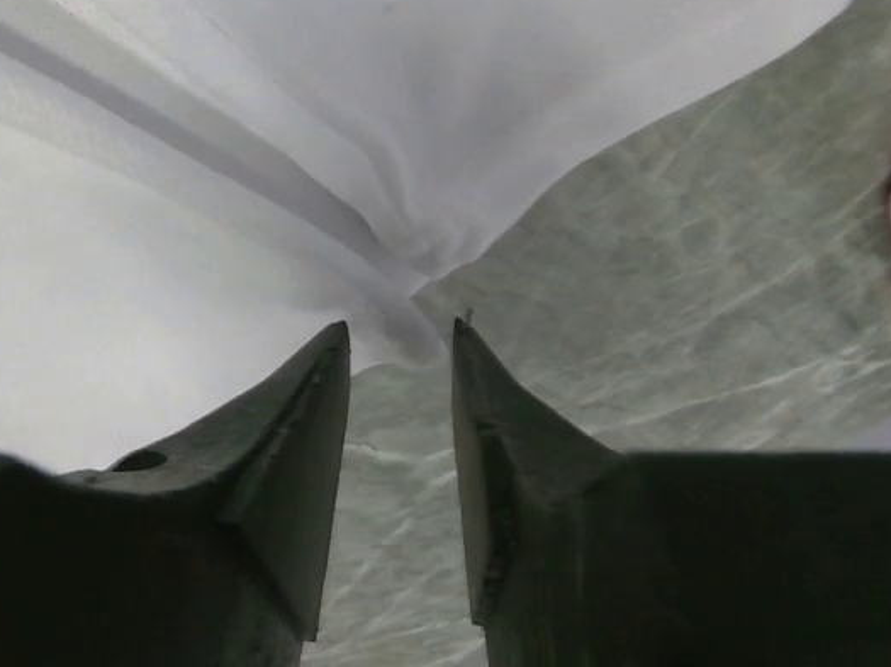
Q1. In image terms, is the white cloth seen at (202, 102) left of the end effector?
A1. Yep

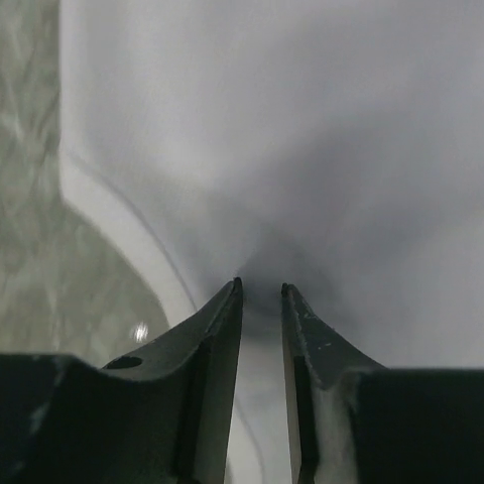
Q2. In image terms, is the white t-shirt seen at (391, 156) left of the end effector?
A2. Nope

